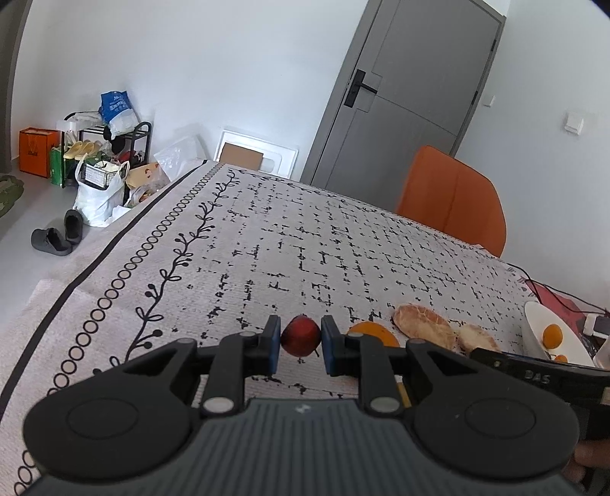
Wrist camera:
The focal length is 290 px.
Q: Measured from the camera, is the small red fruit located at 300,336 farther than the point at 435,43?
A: no
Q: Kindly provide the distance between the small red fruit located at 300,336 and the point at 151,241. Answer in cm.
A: 17.1 cm
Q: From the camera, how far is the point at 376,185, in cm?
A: 171.0 cm
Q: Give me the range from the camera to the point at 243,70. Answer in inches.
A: 52.1 in
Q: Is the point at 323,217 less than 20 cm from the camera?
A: no
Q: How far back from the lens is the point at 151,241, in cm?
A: 22.6 cm
